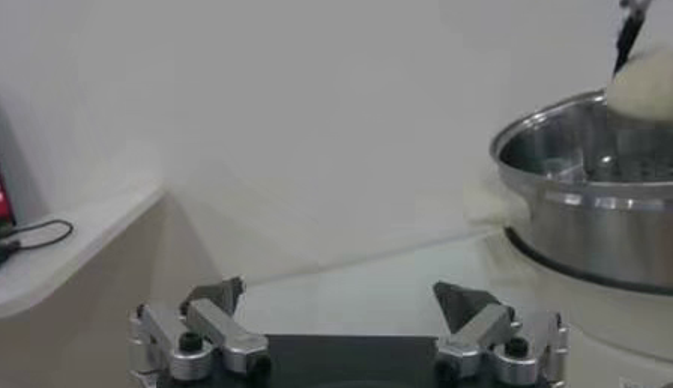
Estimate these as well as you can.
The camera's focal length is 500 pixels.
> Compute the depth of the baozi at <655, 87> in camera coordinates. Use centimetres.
39.9 centimetres
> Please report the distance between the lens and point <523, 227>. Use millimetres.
391 millimetres
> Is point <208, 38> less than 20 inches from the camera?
No
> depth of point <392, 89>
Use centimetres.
71.5 centimetres
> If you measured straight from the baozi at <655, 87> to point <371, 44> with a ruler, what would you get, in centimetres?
38.5 centimetres
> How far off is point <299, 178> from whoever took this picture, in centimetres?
76.9 centimetres
